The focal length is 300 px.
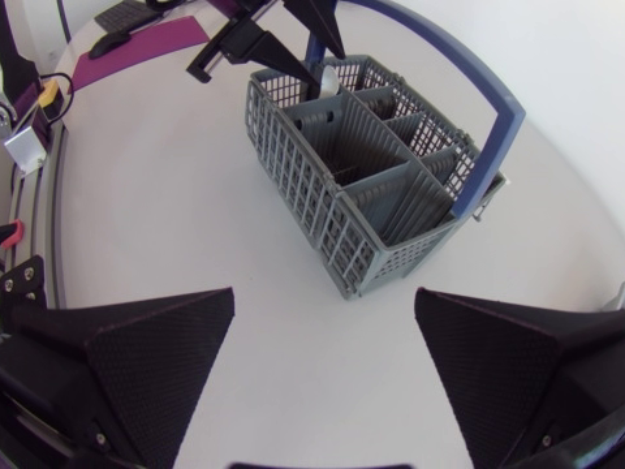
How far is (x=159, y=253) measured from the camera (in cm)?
28.2

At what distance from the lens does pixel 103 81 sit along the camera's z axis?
1.446ft

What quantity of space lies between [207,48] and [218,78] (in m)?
0.310

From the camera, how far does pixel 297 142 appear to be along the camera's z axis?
0.222 metres

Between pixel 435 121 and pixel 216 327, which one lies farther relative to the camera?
pixel 435 121

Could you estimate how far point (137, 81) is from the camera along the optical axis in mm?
438

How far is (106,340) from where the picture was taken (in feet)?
0.144

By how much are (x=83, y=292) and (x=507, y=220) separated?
53.6 centimetres

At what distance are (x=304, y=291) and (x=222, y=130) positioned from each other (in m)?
0.248

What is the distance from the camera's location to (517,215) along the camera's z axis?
358 millimetres

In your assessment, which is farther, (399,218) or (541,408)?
(399,218)

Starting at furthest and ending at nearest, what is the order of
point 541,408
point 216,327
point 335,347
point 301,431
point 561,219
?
point 561,219, point 335,347, point 301,431, point 216,327, point 541,408

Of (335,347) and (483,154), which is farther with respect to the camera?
(335,347)

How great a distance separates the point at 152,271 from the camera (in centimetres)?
27.2

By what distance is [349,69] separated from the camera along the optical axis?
308 millimetres

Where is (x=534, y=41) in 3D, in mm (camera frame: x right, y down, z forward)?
(478, -416, 401)

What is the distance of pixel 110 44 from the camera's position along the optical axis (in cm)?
49.0

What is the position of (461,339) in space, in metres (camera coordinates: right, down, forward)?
(0.040, 0.029, 0.071)

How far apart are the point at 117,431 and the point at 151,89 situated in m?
0.543

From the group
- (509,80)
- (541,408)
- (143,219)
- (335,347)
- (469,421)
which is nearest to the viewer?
(541,408)

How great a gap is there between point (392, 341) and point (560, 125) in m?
0.608

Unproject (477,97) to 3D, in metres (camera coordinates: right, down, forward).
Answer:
(0.353, -0.294, 0.517)

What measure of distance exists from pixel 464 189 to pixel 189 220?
268mm
